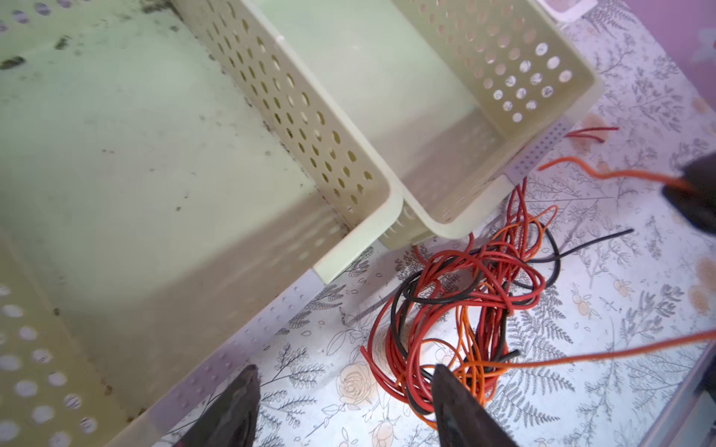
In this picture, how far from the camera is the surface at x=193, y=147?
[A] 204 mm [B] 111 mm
[A] 204 mm
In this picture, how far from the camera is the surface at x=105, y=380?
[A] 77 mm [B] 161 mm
[B] 161 mm
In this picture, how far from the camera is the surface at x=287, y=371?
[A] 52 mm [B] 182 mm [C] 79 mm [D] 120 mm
[B] 182 mm
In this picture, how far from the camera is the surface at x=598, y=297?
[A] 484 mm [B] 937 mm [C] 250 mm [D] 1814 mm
[C] 250 mm
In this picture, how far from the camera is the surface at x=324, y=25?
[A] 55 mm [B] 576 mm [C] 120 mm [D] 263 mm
[D] 263 mm
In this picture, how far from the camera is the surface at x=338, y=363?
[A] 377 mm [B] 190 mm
[B] 190 mm
